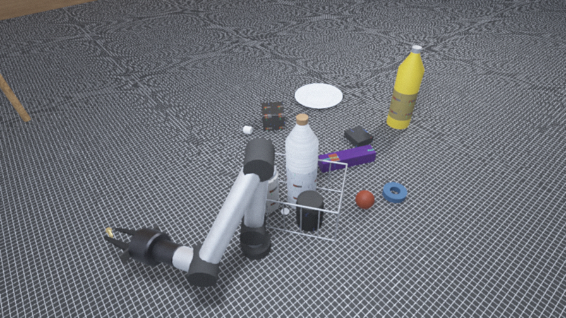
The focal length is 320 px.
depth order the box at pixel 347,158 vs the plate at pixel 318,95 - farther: The plate
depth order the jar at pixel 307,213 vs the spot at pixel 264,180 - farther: The jar at pixel 307,213
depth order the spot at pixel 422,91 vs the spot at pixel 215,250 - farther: The spot at pixel 422,91
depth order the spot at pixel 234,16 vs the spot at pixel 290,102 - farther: The spot at pixel 234,16
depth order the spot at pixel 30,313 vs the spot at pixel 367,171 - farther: The spot at pixel 367,171
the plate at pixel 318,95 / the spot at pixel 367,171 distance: 51 centimeters
